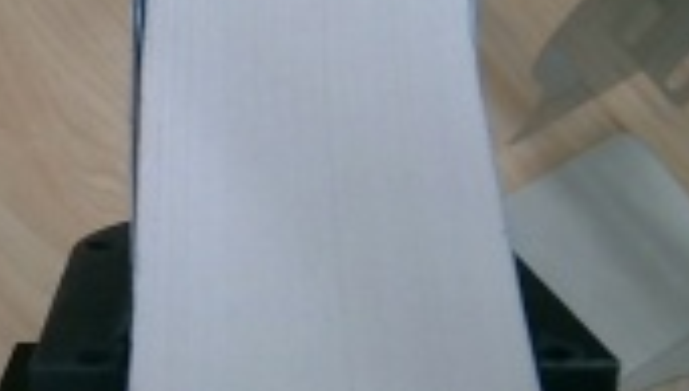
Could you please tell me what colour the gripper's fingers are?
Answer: Black
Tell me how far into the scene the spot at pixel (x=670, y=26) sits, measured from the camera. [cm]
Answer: 35.0
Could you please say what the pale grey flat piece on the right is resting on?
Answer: It is resting on a surface with a wood-grain look.
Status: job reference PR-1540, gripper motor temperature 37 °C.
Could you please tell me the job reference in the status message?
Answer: The job reference is PR-1540.
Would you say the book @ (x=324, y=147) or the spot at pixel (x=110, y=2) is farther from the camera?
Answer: spot at pixel (x=110, y=2)
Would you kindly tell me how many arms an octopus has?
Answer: Eight arms
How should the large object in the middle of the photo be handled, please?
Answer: Hold it firmly by both sides and keep it level, without squeezing too hard.
